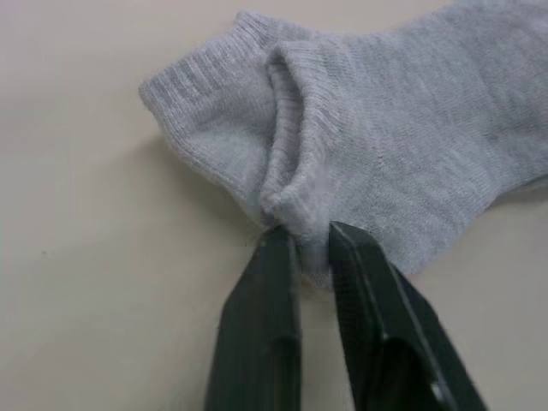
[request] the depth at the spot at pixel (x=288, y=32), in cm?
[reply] 11.0cm
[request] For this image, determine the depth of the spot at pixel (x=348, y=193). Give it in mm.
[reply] 102mm
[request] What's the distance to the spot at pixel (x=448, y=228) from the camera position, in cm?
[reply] 10.9cm
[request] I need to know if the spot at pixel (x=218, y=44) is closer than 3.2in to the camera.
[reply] nope
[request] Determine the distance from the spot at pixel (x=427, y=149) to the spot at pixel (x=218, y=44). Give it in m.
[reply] 0.077m
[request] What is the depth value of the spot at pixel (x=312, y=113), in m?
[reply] 0.094m
